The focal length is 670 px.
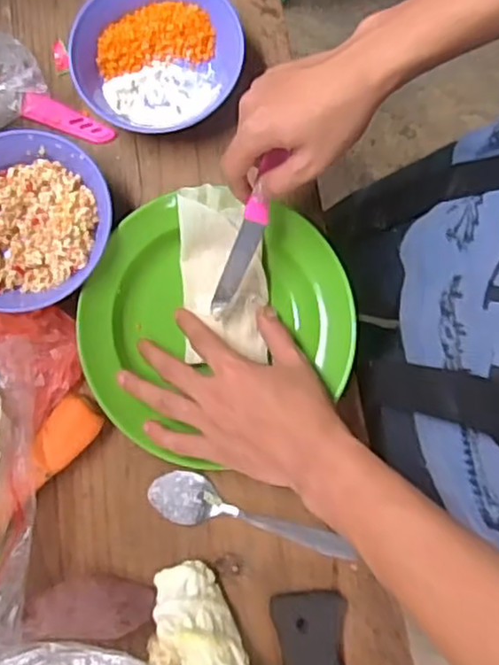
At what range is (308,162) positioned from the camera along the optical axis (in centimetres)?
44.6

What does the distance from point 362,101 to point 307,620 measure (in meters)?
0.381

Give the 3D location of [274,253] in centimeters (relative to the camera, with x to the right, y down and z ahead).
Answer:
(2.0, -7.0, 56.8)

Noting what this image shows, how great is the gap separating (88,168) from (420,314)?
28.4cm

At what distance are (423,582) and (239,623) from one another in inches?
8.66

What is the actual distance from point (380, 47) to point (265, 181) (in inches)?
4.80

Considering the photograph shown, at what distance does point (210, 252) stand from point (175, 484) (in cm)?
18.5

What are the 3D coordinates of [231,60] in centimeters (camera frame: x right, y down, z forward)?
(-1.5, -25.1, 58.0)

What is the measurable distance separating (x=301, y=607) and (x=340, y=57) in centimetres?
40.3

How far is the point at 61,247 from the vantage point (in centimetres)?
54.2

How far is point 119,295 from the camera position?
21.75 inches

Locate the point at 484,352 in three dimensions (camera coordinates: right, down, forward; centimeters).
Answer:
(13.1, 0.6, 40.8)

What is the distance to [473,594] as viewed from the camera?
377mm

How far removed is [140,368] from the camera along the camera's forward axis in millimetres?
563

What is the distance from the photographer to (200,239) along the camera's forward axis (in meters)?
0.561

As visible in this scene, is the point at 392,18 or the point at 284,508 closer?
the point at 392,18

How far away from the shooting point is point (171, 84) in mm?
580

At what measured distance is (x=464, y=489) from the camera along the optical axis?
46.7 cm

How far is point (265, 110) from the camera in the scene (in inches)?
17.17
